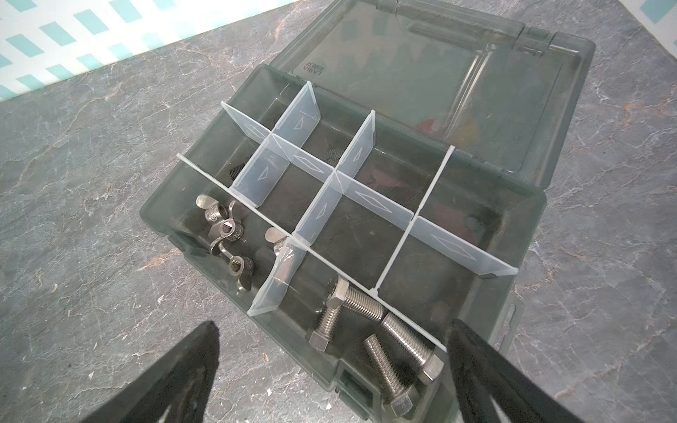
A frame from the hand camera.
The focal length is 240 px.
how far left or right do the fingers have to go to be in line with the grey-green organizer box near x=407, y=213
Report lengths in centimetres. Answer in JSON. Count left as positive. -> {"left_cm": -5.9}
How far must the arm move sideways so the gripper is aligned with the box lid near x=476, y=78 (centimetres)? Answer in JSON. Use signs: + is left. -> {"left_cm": -16.8}
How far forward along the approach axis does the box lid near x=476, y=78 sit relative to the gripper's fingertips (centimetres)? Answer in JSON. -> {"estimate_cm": 23.8}
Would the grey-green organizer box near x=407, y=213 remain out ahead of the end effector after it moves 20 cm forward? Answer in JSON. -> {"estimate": false}
